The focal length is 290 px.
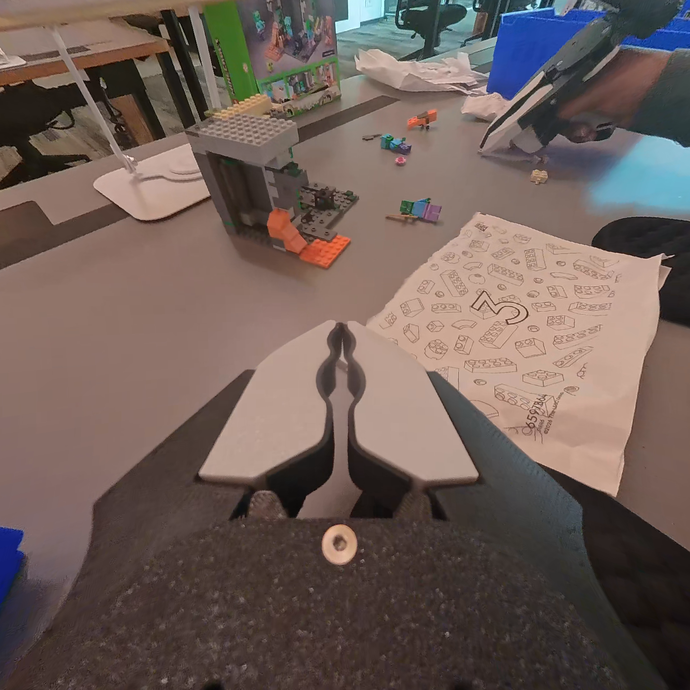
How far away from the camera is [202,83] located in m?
2.603

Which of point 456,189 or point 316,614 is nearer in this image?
point 316,614

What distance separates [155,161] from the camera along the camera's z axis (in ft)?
1.367

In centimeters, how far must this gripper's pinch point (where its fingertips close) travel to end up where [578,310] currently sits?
18.9

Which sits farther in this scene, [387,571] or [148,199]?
[148,199]

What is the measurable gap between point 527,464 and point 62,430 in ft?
0.864

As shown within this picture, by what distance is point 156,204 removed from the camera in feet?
1.146

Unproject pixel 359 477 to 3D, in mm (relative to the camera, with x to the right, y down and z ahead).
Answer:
(4, 34, 74)

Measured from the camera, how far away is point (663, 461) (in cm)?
17.0

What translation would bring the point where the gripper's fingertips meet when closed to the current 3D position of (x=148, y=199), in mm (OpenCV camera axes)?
(-240, -169, 213)

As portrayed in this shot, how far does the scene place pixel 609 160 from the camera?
38.6cm

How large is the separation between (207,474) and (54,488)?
18.7 centimetres

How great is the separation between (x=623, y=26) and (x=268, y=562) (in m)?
0.506

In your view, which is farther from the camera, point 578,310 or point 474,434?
point 578,310

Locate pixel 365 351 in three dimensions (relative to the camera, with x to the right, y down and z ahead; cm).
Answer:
(0.7, 0.2, 10.4)

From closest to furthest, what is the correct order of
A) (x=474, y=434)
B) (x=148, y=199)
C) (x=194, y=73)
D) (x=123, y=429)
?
(x=474, y=434) → (x=123, y=429) → (x=148, y=199) → (x=194, y=73)

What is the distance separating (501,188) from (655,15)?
0.180 metres

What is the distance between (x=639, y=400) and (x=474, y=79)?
0.764 metres

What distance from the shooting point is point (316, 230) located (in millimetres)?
304

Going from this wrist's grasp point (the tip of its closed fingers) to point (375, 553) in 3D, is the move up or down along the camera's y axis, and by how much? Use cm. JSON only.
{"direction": "down", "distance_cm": 4.4}

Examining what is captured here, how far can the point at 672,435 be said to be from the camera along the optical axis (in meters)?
0.178

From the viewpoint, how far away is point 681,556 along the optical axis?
0.130 meters

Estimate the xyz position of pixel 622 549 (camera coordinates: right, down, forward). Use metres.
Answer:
(0.126, 0.093, 0.131)

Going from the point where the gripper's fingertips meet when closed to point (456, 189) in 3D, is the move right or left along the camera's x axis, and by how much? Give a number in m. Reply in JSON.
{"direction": "right", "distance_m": 0.139}

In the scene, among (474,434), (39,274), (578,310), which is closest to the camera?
(474,434)

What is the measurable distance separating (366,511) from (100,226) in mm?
409

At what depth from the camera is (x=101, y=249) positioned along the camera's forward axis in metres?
0.308
